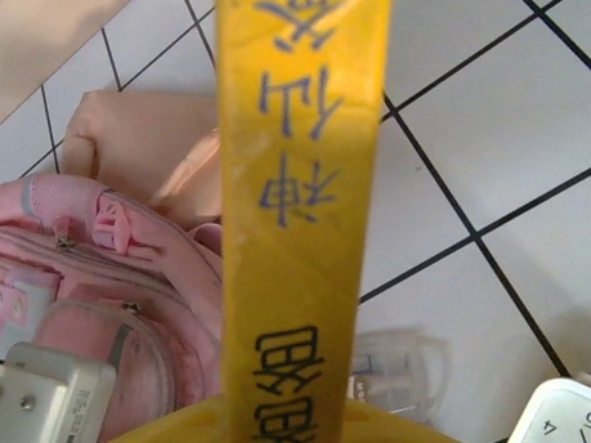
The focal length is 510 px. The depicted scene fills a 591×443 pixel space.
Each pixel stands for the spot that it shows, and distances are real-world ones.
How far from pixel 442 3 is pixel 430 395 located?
0.821ft

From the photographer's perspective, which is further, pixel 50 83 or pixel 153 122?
pixel 50 83

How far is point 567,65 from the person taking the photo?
29.7 cm

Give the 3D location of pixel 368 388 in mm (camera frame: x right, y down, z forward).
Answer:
(40, 93, 284)

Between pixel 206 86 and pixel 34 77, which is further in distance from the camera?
pixel 34 77

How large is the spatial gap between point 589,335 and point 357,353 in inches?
4.63

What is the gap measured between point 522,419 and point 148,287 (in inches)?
8.69

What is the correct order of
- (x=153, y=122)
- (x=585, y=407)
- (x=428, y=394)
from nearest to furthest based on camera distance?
(x=585, y=407), (x=428, y=394), (x=153, y=122)

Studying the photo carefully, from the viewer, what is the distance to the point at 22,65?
20.80 inches

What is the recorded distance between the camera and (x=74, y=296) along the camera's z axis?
325mm

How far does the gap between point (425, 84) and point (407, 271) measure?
0.122 meters

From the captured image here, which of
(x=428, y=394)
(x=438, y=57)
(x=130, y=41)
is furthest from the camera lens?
(x=130, y=41)

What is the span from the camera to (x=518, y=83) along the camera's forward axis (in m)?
0.307

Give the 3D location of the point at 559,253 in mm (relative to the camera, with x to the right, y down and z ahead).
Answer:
(136, 16, 271)

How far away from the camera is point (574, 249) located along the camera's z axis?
26.8 cm

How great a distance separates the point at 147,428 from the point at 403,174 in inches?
10.66

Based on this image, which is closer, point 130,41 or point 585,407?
point 585,407

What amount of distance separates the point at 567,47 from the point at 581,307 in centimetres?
14.8

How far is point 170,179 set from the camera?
36.7 centimetres

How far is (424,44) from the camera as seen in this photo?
343mm

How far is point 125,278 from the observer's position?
328 mm

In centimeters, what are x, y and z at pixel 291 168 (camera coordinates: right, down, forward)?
(0.0, -0.5, 4.9)

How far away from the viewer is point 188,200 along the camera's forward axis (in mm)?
363
